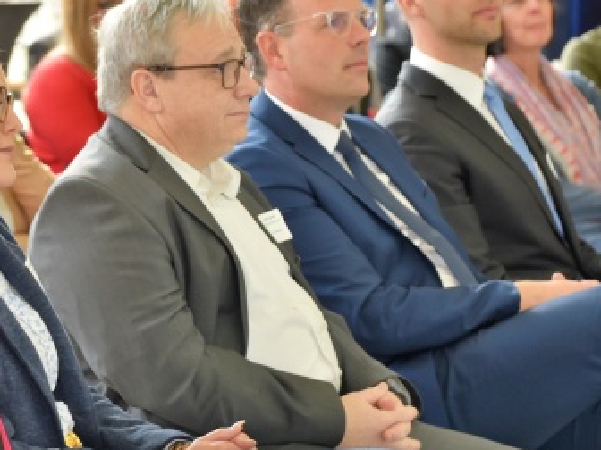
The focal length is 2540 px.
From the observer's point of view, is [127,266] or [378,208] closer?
[127,266]

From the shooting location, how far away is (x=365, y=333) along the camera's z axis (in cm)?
483

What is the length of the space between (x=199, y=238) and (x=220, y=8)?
52cm

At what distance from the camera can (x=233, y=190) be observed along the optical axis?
4500mm

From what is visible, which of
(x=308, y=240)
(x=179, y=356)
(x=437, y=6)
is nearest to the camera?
(x=179, y=356)

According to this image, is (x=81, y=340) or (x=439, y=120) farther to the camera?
(x=439, y=120)

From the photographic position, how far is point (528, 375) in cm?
465

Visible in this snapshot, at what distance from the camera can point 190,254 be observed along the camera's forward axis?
4181mm

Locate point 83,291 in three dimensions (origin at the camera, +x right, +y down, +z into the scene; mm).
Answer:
(-347, 107, 4048)

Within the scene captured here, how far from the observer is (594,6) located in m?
14.8

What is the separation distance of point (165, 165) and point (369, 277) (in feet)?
2.30

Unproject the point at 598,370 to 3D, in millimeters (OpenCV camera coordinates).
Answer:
(539, 264, 4598)

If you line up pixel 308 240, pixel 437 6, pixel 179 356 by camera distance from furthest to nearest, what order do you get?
pixel 437 6 → pixel 308 240 → pixel 179 356

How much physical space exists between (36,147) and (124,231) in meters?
3.97

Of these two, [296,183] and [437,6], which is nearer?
[296,183]

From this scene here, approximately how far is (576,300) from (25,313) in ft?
4.35

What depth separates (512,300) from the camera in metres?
4.78

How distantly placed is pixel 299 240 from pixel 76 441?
1194 mm

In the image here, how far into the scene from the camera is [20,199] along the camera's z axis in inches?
248

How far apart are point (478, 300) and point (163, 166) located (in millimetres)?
760

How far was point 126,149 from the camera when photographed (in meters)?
4.31

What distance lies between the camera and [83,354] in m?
4.15

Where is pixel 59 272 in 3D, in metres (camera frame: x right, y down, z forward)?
(-0.39, 0.08, 4.10)
